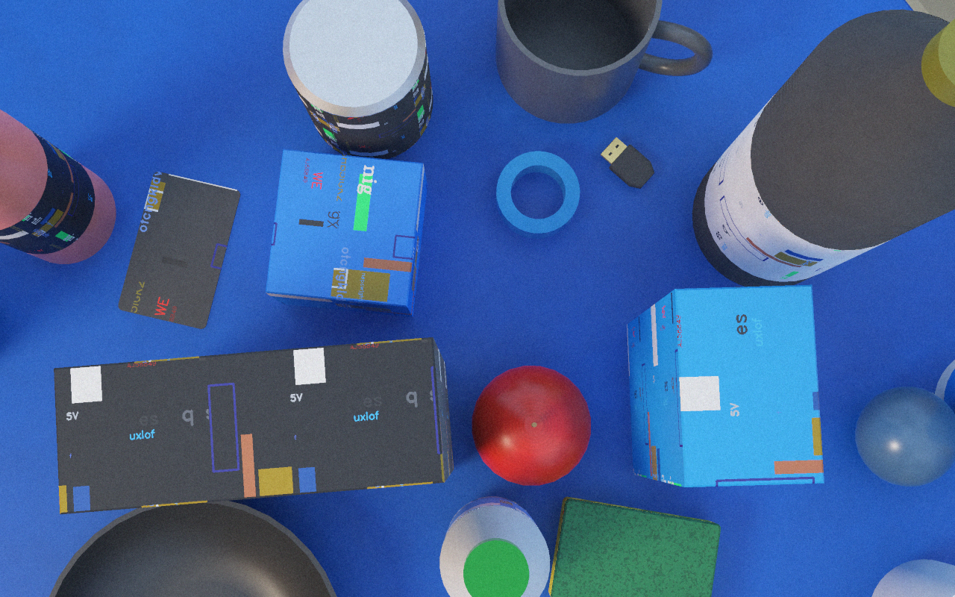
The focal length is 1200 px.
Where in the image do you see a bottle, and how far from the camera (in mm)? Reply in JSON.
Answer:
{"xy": [494, 551], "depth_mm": 546}

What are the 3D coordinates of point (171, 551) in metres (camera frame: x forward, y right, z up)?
(0.687, -0.175, -0.144)

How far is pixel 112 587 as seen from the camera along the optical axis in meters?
0.681

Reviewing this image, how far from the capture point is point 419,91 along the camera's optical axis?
642mm

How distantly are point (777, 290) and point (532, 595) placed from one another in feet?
0.615

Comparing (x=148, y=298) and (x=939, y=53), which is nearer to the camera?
(x=939, y=53)

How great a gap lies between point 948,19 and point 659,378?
1086mm

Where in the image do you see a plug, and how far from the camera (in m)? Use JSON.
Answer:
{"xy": [628, 163], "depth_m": 0.715}

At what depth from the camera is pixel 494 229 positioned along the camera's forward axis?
2.357ft

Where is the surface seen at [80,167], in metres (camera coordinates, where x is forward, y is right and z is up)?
(0.671, -0.222, 0.073)

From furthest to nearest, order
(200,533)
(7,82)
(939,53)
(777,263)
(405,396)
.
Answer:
(7,82), (200,533), (777,263), (405,396), (939,53)

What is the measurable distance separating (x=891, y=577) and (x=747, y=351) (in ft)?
0.766

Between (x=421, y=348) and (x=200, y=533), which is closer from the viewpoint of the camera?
(x=421, y=348)

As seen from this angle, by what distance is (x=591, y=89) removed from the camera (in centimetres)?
65.6

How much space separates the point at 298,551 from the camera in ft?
2.182

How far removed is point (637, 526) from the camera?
2.202 feet

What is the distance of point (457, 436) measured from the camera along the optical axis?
0.705 metres

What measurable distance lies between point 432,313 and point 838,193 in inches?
11.49

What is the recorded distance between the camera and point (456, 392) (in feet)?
2.321
